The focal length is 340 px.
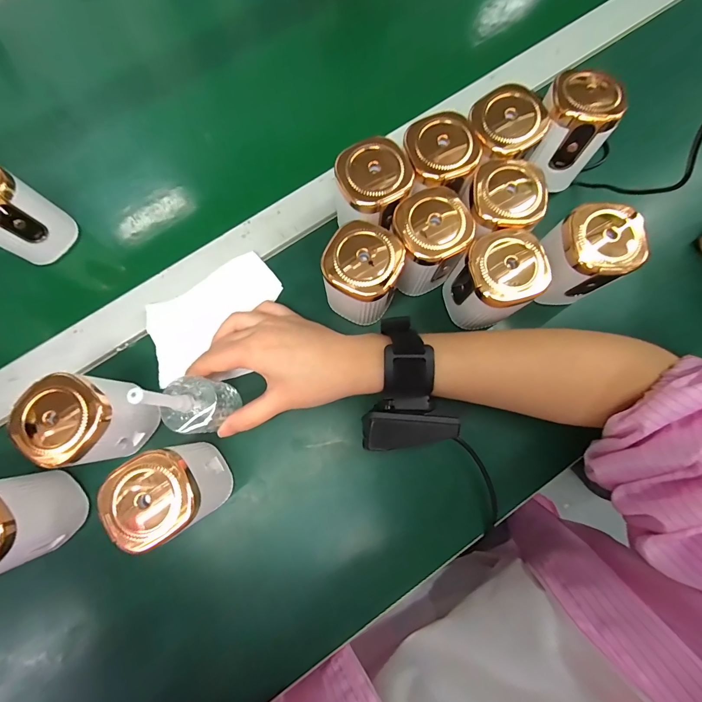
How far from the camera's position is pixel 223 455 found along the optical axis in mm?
284

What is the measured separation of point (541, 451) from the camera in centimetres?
29.5

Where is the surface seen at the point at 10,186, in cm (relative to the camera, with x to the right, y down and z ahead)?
(-26.1, -12.7, 26.4)

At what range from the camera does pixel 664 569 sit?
0.192 metres

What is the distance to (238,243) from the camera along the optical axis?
1.034 feet

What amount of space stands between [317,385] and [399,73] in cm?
91.5

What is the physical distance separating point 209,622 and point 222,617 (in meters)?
0.012

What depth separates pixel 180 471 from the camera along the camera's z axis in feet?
0.706

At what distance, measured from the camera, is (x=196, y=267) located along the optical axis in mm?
312

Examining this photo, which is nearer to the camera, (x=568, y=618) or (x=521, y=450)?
(x=568, y=618)

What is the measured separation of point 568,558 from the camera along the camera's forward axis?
25.2 centimetres

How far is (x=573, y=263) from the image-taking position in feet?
0.807

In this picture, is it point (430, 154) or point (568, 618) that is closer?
point (568, 618)

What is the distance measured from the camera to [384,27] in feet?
2.541

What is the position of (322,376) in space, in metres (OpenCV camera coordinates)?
(-0.020, 0.018, 0.244)

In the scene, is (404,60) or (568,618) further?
(404,60)

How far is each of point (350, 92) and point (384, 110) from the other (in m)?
0.097

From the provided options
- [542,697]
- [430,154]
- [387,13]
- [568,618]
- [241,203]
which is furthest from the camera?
[241,203]

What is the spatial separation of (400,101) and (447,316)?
827 mm

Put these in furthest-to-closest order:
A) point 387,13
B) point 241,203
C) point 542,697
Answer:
point 241,203
point 387,13
point 542,697

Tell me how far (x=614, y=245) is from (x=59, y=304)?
51.3 cm

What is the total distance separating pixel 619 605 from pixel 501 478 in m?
0.117

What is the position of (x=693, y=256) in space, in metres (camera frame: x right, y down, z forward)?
(0.315, -0.087, 0.315)
